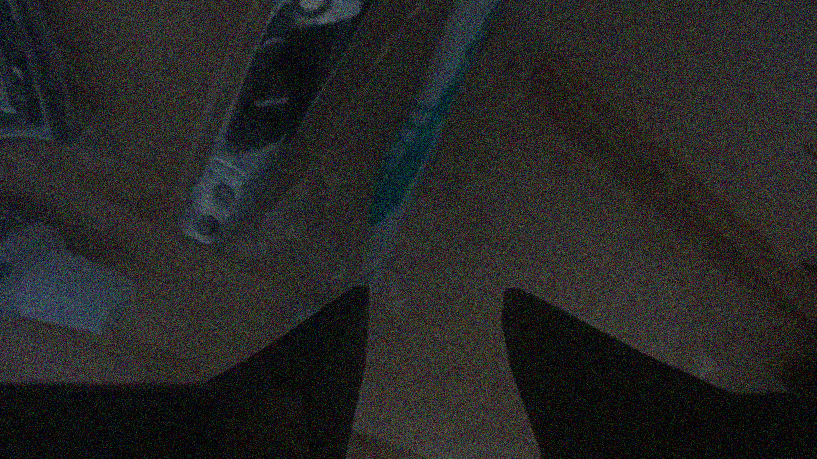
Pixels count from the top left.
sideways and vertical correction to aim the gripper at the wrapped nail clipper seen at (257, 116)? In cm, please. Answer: Left 4.3 cm, then up 4.7 cm
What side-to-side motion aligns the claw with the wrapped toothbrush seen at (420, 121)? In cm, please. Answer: Left 0.7 cm
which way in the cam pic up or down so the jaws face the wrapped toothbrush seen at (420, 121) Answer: Up
